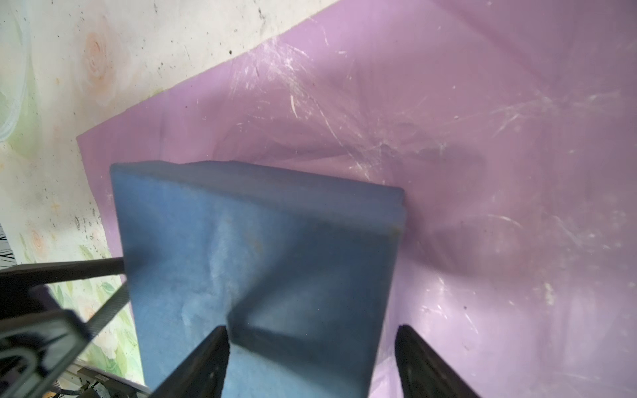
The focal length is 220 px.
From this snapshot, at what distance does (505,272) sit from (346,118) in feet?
0.365

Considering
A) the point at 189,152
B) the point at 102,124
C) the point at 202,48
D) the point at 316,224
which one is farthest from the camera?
the point at 102,124

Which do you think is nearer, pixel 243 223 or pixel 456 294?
pixel 243 223

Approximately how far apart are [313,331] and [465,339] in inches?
4.11

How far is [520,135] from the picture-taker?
98 millimetres

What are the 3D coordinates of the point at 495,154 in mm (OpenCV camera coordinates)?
(85, -25, 103)

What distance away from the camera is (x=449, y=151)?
0.110 metres

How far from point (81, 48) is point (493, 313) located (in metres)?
0.391

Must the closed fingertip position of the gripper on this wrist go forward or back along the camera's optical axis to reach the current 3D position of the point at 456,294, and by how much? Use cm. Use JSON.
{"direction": "forward", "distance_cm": 2.9}

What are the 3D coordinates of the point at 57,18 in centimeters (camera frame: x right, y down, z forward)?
(-25.4, -18.1, 22.3)

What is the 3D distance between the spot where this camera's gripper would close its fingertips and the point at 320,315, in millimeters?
28

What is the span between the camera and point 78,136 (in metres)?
0.256

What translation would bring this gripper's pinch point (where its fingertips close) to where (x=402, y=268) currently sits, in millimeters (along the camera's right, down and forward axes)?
(54, -19, 38)

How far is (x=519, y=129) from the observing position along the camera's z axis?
0.098 meters

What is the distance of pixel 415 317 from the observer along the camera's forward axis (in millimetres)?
136

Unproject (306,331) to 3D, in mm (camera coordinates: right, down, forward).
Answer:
(-2, 39, 77)

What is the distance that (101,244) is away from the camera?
0.953 ft

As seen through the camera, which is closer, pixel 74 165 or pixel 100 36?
pixel 100 36

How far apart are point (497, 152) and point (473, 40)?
47 millimetres

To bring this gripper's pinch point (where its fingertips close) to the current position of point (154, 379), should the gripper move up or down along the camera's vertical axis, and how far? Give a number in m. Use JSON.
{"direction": "down", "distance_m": 0.044}

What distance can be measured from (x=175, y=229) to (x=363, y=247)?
0.260 feet

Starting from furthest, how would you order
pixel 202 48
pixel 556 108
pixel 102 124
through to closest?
pixel 102 124 → pixel 202 48 → pixel 556 108

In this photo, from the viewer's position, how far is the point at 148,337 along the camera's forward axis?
0.409ft

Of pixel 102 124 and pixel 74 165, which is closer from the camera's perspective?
pixel 102 124

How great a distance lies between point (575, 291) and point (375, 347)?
0.106 metres

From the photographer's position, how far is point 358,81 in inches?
4.75

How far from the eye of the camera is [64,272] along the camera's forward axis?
0.437 feet
